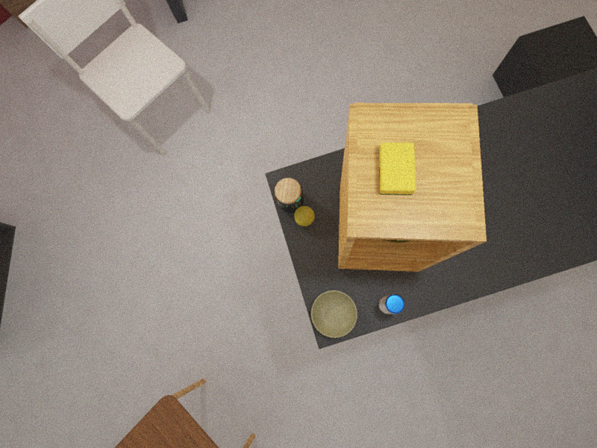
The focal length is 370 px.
The distance from the camera to the can located at (392, 304) exceeds that to the sponge located at (397, 169) by 13.3 inches.
The camera's distance to the bowl located at (333, 313) comes out to 45.7 inches.
The distance of the jar located at (289, 195) from the can located at (392, 304) is about 17.3 inches.
Point (299, 313) sits 80.8 inches from the camera.
Given the jar located at (289, 195) and point (168, 148), the farther one from the lens is point (168, 148).
The vector from the bowl located at (333, 313) to the sponge located at (397, 169) has a length of 23.9 inches.
